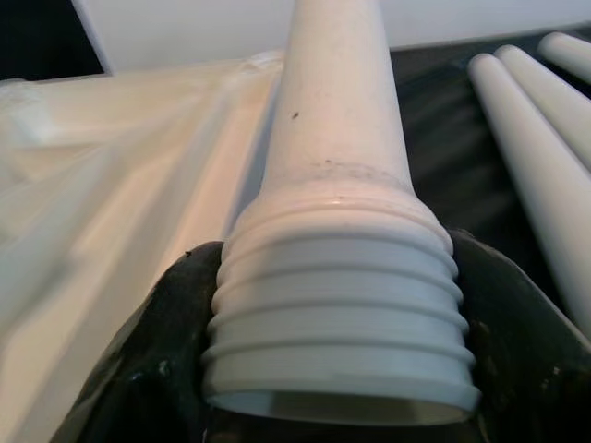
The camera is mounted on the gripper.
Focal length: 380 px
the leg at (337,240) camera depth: 0.06 m
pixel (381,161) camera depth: 0.08 m
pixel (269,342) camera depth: 0.06 m
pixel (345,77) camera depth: 0.10 m
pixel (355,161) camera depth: 0.08 m
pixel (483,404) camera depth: 0.06 m
